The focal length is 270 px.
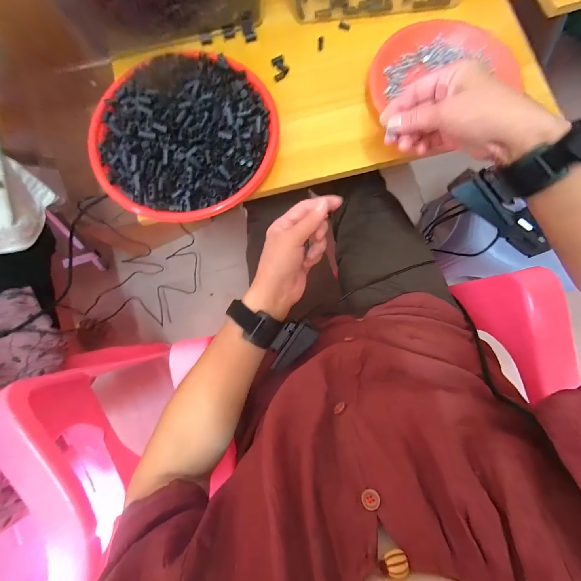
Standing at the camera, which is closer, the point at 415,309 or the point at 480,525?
the point at 480,525

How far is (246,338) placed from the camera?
28.8 centimetres

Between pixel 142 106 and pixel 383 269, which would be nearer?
pixel 142 106

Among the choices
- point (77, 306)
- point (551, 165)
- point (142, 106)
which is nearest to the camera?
point (551, 165)

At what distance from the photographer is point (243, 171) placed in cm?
34.4

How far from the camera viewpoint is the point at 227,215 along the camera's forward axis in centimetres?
88.7

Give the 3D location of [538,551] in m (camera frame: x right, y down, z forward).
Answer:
(0.134, 0.141, 0.148)

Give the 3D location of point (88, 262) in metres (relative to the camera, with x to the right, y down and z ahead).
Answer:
(-0.608, -0.083, 0.822)

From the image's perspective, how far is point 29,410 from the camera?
33.9 centimetres

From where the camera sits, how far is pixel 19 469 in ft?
1.089

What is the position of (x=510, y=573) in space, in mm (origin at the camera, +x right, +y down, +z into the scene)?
(117, 150, 145)

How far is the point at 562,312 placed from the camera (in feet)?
1.071

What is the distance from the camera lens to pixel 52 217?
26.93 inches

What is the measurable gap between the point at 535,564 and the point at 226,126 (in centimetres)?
45.2

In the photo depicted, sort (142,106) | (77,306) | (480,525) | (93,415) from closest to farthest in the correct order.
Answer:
(480,525) < (142,106) < (93,415) < (77,306)

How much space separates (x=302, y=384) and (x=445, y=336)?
0.192 m

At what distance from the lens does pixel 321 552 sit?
0.567 feet

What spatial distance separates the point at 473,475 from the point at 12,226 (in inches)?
22.82

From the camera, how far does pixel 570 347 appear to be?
32.9cm

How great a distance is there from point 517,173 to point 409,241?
225 millimetres

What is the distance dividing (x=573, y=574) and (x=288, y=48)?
582 millimetres

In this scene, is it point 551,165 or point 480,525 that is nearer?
point 480,525

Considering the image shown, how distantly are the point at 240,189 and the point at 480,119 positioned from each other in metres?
0.253
